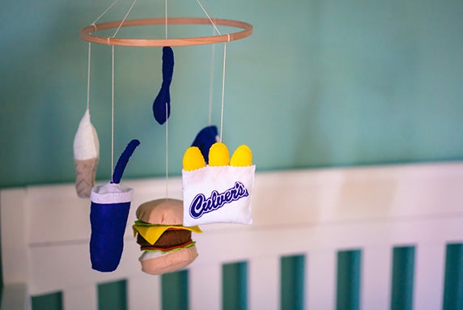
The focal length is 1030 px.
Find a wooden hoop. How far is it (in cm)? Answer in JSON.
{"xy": [166, 41], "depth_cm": 139.6}
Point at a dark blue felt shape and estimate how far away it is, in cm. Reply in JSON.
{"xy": [164, 89], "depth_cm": 149.1}
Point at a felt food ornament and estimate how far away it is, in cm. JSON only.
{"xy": [109, 217], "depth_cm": 144.0}
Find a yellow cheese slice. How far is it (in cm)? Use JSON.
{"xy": [159, 231], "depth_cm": 149.9}
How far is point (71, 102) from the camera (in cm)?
180.1
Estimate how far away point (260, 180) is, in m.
1.889
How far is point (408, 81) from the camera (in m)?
1.985
